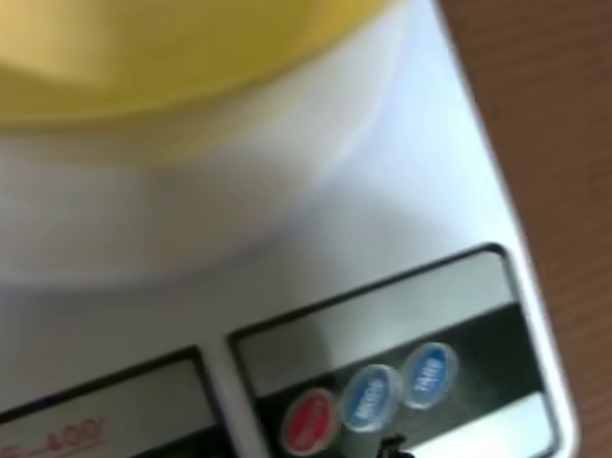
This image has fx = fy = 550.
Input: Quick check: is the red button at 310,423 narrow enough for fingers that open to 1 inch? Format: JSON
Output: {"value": true}
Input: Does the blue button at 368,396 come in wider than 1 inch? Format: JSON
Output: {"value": false}
